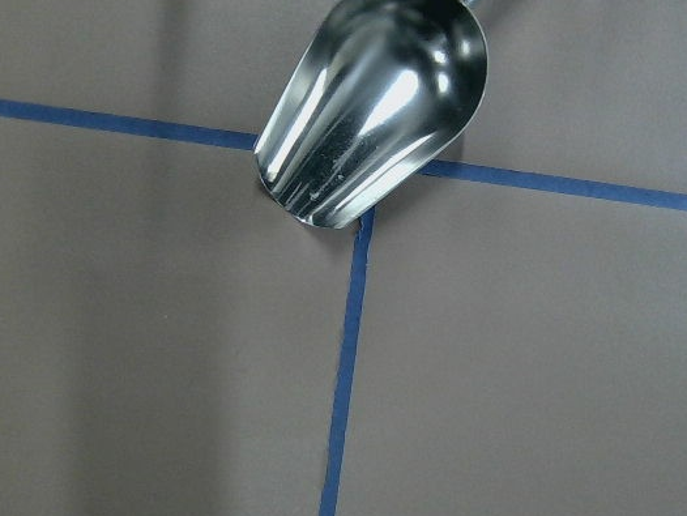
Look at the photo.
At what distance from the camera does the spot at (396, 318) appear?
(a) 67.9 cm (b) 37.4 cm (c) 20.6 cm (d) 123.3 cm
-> (b)
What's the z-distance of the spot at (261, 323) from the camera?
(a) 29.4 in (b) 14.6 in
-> (b)
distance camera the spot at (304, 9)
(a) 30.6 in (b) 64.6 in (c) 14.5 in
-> (c)
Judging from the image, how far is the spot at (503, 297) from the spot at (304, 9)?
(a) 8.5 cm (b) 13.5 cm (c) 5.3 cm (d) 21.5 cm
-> (d)
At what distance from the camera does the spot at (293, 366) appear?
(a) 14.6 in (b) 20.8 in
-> (a)
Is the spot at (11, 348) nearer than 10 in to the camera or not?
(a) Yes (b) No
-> (b)
